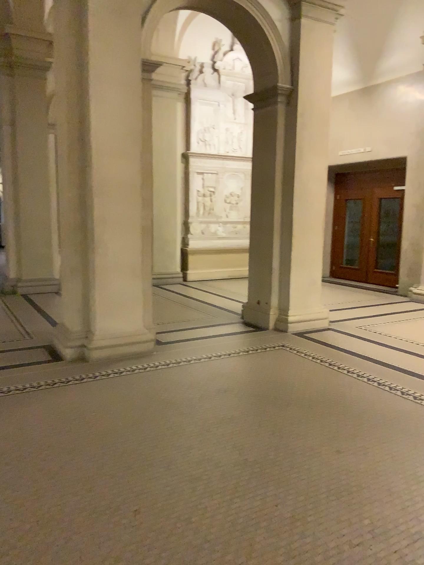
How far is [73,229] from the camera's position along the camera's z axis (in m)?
4.94

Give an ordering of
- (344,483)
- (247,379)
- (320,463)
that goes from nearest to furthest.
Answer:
(344,483) → (320,463) → (247,379)

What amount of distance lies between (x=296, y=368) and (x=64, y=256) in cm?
268

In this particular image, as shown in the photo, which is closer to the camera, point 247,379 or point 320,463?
point 320,463

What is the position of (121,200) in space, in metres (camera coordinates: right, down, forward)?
(-0.93, -0.78, 4.89)

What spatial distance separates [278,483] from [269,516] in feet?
1.02

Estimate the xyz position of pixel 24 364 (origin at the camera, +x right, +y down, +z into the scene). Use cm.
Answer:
(-184, 87, 464)

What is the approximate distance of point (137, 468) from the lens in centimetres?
283

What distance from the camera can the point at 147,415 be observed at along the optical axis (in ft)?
11.8

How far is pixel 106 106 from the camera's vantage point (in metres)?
4.72

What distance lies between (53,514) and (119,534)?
0.39 meters

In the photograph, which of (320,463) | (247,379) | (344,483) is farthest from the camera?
(247,379)

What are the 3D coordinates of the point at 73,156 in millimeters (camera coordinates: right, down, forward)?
(-1424, -1233, 4844)

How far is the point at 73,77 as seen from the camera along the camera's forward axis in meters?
4.73

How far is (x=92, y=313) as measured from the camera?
496cm

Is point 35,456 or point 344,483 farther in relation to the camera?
point 35,456

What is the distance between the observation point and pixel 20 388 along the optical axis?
13.4ft

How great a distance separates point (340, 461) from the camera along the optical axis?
295 cm

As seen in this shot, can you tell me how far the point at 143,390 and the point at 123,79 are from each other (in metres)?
3.09

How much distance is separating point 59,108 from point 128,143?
0.76m

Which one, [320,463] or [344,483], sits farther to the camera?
[320,463]

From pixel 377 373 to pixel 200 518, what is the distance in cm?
275

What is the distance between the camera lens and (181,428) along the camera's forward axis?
3367 millimetres
